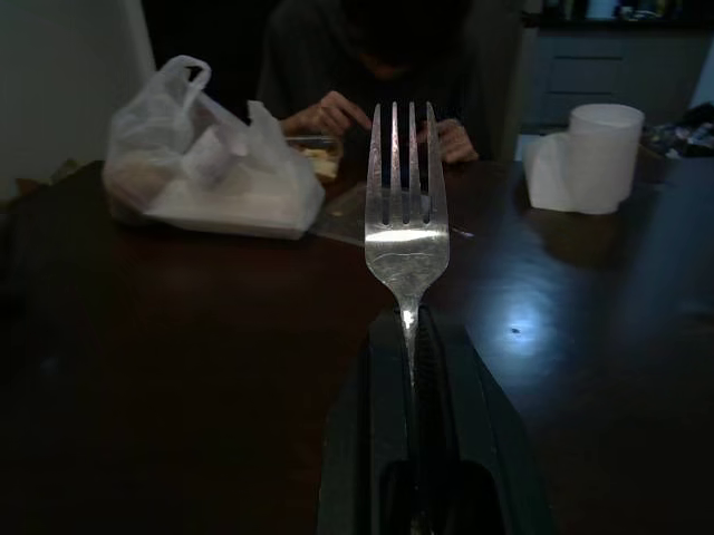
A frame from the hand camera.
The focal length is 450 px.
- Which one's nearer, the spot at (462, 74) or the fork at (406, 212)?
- The fork at (406, 212)
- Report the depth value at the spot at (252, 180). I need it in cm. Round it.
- 46cm
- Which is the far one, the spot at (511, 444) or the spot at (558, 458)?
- The spot at (558, 458)
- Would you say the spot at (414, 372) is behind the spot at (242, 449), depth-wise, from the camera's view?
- No
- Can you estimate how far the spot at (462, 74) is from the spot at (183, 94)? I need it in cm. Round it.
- 51cm
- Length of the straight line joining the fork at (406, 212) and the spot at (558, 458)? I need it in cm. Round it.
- 19cm
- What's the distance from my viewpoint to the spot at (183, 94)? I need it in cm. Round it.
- 54cm
